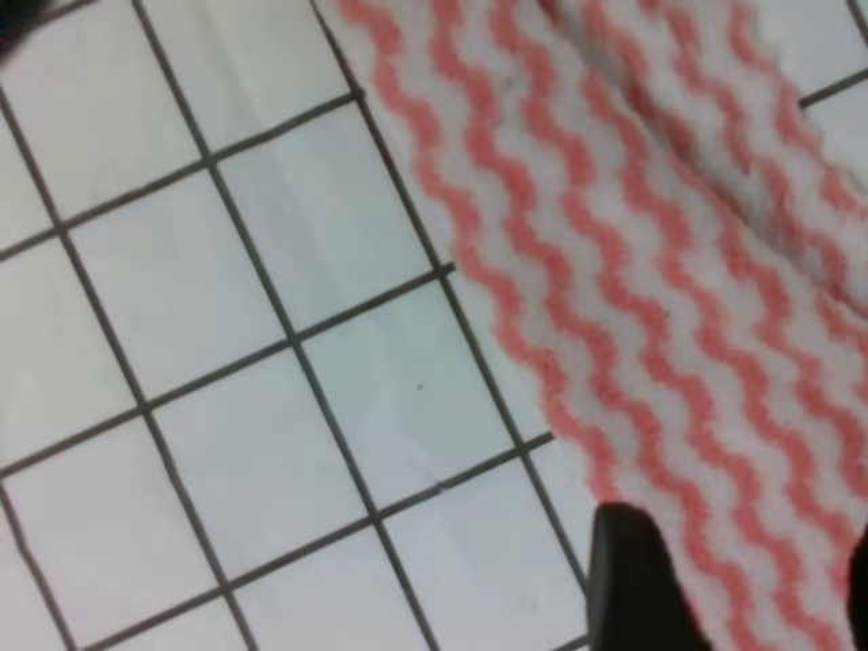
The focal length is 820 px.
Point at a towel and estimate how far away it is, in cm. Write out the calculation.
Location: (651, 244)
Edge pixels: (524, 362), (856, 181)
Apparent size = sqrt((856 - 524)^2 + (362 - 181)^2) = 378 px
Physical size: about 9.3 cm
Distance from the camera = focal length * physical size / apparent size = 820 * 9.3 / 378 = 20.2 cm
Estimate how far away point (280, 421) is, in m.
0.203
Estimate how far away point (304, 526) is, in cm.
20.3
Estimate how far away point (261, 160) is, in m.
0.202
